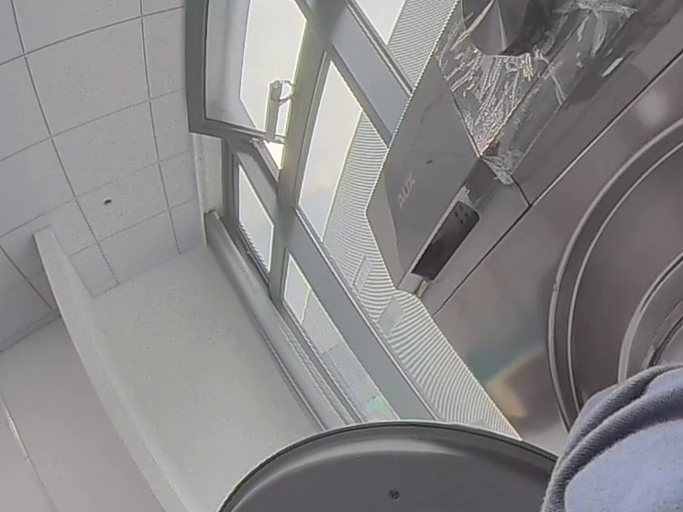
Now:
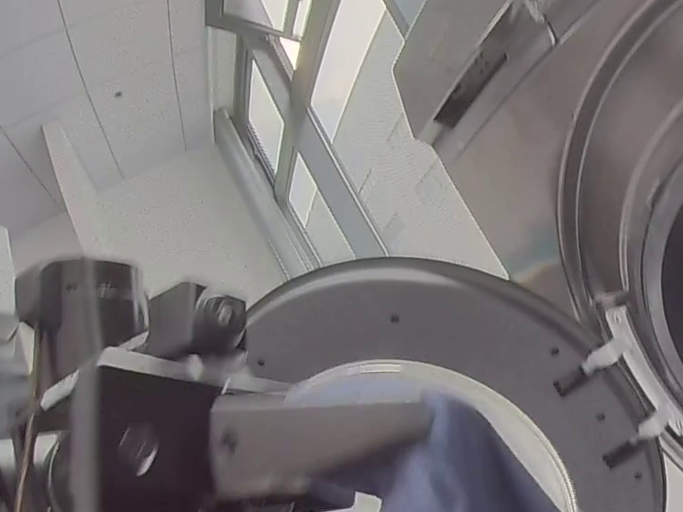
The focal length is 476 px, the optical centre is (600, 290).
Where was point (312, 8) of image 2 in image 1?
[291, 112]
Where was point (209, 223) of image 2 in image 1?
[206, 326]
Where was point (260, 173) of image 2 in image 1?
[254, 273]
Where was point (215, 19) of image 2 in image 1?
[199, 124]
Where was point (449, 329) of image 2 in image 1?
[451, 497]
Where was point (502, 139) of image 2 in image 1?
[485, 297]
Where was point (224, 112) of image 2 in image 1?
[214, 214]
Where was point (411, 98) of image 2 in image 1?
[388, 245]
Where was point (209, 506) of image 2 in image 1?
moved
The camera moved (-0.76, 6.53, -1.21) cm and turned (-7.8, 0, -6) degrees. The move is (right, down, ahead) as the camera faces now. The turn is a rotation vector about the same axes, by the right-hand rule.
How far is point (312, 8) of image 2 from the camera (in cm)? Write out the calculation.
In image 1: (291, 112)
Lens distortion: too large to triangulate
Depth ≈ 178.5 cm
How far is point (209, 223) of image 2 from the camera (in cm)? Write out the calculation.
In image 1: (206, 326)
Lens distortion: too large to triangulate
Depth ≈ 296.5 cm
